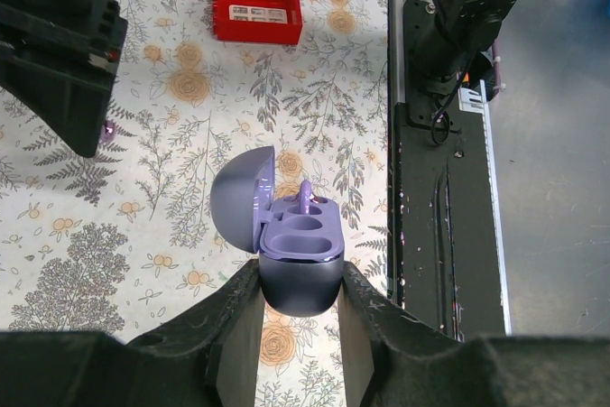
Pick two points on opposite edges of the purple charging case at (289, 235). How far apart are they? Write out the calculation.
Real span ≈ 5.6 cm
Opposite edges: (235, 157), (335, 300)
Span in pixels = sqrt((335 - 235)^2 + (300 - 157)^2) = 174 px
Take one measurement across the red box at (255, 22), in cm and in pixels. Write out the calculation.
Real span ≈ 10.2 cm
Opposite edges: (213, 22), (301, 22)
Span in pixels = 301 - 213 = 88 px
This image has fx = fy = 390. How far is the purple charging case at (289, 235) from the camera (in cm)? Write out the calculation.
Depth = focal length * real span / span in pixels = 390 * 5.6 / 174 = 12.6 cm
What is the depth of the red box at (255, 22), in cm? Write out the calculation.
Depth = focal length * real span / span in pixels = 390 * 10.2 / 88 = 45.2 cm
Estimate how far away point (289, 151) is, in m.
0.430
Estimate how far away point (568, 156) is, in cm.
51.7
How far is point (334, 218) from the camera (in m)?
0.136
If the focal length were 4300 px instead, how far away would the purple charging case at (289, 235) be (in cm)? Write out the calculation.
Depth = focal length * real span / span in pixels = 4300 * 5.6 / 174 = 138.4 cm
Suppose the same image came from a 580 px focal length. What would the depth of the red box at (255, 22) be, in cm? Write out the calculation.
Depth = focal length * real span / span in pixels = 580 * 10.2 / 88 = 67.2 cm
